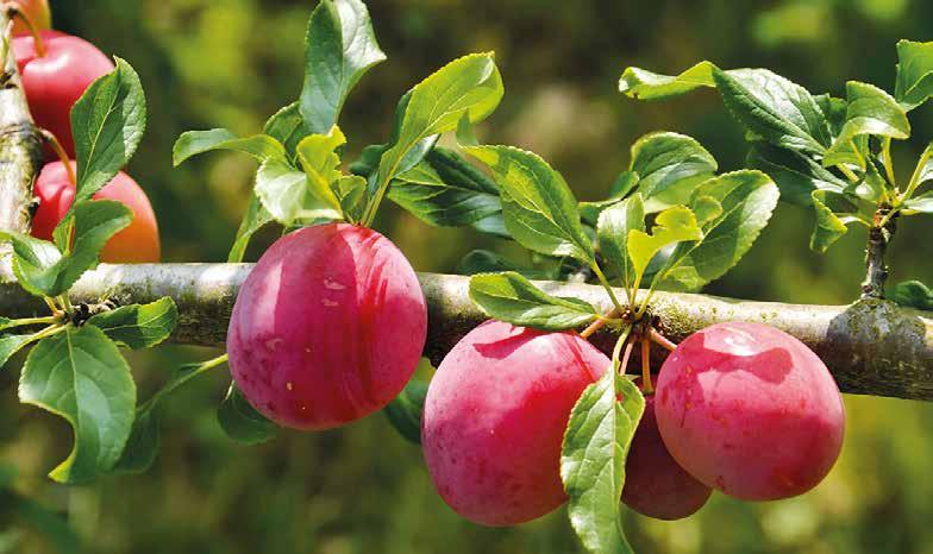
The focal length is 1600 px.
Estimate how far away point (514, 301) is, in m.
0.303
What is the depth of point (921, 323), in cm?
30.1
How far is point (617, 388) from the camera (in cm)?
29.0
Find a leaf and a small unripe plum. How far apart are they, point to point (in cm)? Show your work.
Leaf: at (82, 397), depth ≈ 30.2 cm
Small unripe plum: at (327, 328), depth ≈ 29.1 cm
Offset in the image plane ≈ 4.9 cm
Depth offset = 30.2 − 29.1 = 1.1 cm
Distance = √(offset in the image plane² + depth offset²) = √(4.9² + 1.1²) = 5.0 cm
